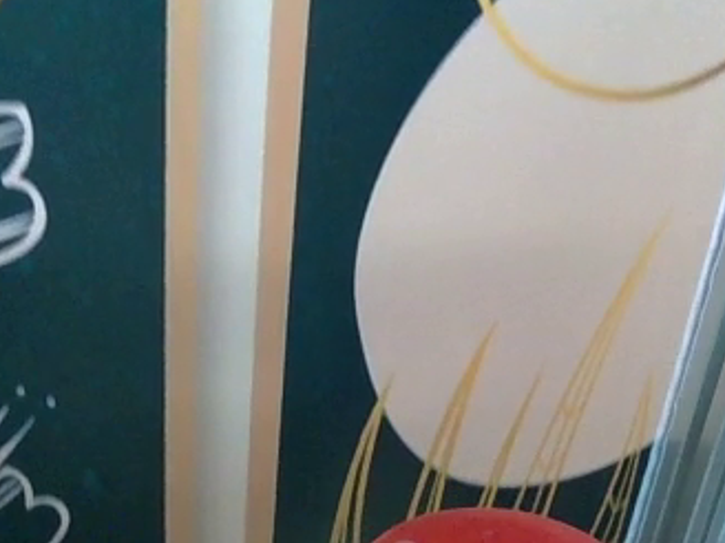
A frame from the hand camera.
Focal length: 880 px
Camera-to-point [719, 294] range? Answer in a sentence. From where the picture was taken, point [719, 294] is about 0.41 meters away.
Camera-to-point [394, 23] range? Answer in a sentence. From where the picture was taken, point [394, 23] is about 0.29 meters away.
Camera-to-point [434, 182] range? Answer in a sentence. From where the picture was taken, point [434, 182] is about 0.32 meters away.
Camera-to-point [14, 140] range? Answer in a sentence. From where the picture was taken, point [14, 140] is about 0.25 meters away.
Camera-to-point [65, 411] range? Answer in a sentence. From where the picture was taken, point [65, 411] is about 0.29 meters away.
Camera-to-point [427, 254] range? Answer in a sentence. From where the picture was taken, point [427, 254] is about 0.33 meters away.
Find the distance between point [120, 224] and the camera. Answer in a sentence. The camera is separated from point [120, 224] by 0.28 meters.
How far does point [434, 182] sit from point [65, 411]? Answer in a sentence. Point [65, 411] and point [434, 182] sit about 0.15 meters from each other.
